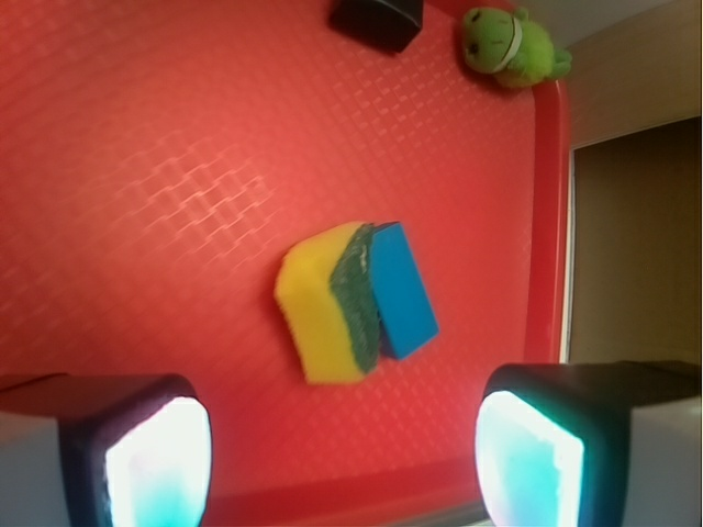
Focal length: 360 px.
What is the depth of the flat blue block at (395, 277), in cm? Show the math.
Physical span ~ 6.2 cm
Edges: (382, 227), (416, 350)
Span in the image = sqrt((416 - 382)**2 + (350 - 227)**2) = 128 px
Distance = focal length * physical span / span in the image = 360 * 6.2 / 128 = 17.4 cm
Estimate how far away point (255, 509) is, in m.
0.151
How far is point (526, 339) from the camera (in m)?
0.237
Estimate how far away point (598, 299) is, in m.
0.254
